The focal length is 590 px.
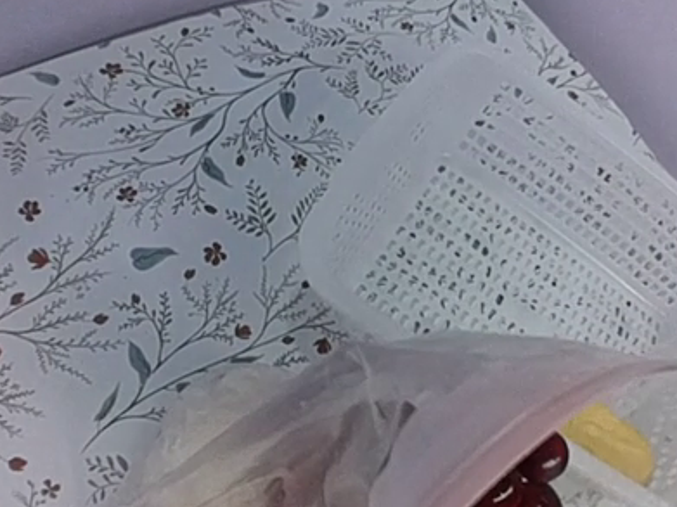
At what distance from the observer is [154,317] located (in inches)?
15.00

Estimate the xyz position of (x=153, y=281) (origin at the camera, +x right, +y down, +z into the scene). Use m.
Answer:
(-0.127, 0.019, 0.392)

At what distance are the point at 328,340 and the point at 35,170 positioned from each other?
25.3cm

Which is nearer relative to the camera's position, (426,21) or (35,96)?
(35,96)

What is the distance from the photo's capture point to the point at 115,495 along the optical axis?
323 mm

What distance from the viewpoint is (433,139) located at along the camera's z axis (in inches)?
18.63

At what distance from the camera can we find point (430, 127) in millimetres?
444

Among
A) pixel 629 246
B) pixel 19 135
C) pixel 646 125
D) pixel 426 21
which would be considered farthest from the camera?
pixel 646 125

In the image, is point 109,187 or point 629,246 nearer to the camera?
point 109,187

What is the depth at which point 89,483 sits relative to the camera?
0.322 m

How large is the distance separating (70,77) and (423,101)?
29.2cm

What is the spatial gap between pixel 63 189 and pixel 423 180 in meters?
0.287

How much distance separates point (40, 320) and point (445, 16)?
19.75 inches

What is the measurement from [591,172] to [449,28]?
0.803 feet

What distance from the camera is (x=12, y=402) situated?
330mm

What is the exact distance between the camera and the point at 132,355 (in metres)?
0.366

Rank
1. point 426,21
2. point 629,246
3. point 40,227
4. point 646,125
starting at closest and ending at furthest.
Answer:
point 40,227 → point 629,246 → point 426,21 → point 646,125

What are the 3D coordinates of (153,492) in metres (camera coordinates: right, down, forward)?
(-0.113, 0.142, 0.324)

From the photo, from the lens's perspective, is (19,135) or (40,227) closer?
(40,227)

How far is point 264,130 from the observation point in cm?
47.1

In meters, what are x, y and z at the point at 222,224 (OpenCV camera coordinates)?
(-0.085, -0.021, 0.425)

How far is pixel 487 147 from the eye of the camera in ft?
1.589

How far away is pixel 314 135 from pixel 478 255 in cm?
16.7
